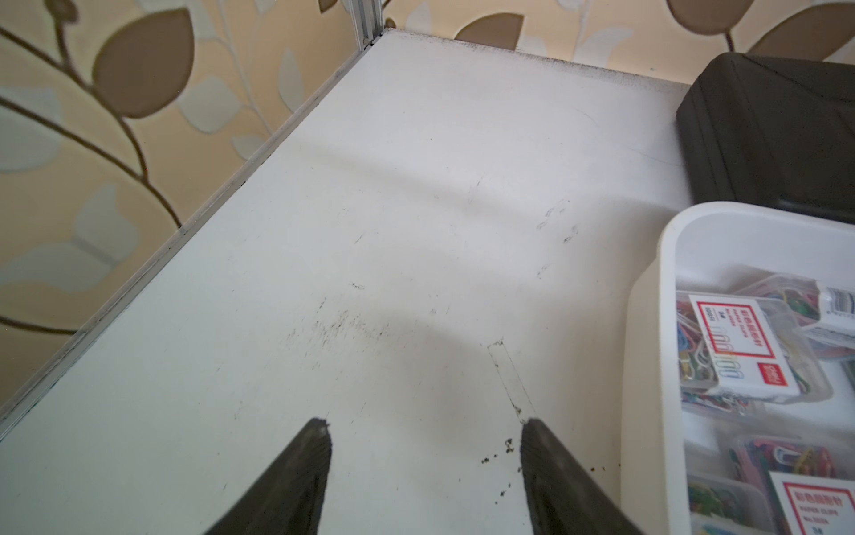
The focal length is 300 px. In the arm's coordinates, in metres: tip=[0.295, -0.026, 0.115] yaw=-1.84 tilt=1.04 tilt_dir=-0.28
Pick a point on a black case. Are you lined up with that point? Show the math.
Black case: at (767, 112)
Going straight down, the gripper lands at: (424, 453)
Error right in the picture ≈ 0.269 m
Error up in the picture ≈ 0.212 m
Picture right, in the arm's axes = (cos(yaw), sin(yaw)) = (cos(-1.84), sin(-1.84)) = (-0.266, -0.964)
Picture up, in the arm's axes = (-sin(yaw), cos(yaw)) = (0.964, -0.266)
Move = error right × picture right + error up × picture up = 0.269 × (-0.266, -0.964) + 0.212 × (0.964, -0.266) = (0.133, -0.316) m
Goal = tip + move = (0.295, -0.026) + (0.133, -0.316) = (0.428, -0.342) m
Distance to move = √(0.133² + (-0.316)²) = 0.343 m
Lined up (within 0.02 m)? 0.343 ≥ 0.02, so no
